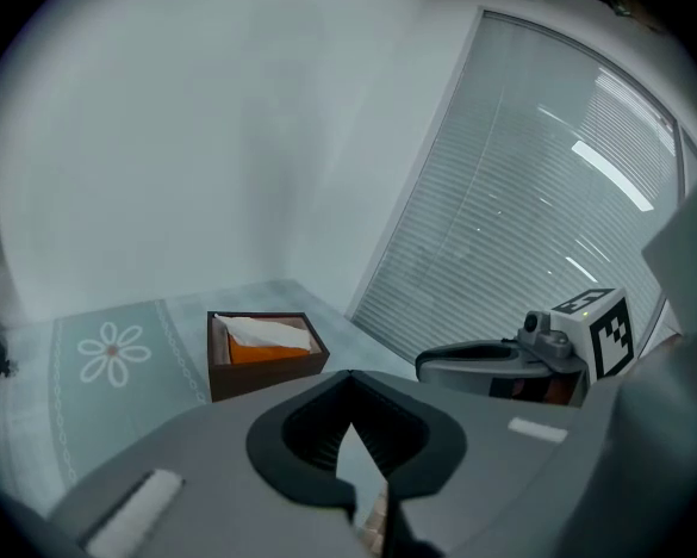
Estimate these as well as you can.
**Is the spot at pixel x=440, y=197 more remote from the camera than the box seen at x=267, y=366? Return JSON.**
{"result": true}

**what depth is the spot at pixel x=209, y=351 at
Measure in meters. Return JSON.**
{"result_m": 0.208}

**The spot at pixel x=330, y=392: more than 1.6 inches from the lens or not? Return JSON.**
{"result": true}

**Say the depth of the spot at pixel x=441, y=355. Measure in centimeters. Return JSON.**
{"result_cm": 13.5}

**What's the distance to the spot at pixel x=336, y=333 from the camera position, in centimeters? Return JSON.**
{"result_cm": 53.9}

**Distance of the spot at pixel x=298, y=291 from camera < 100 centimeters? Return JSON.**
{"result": true}

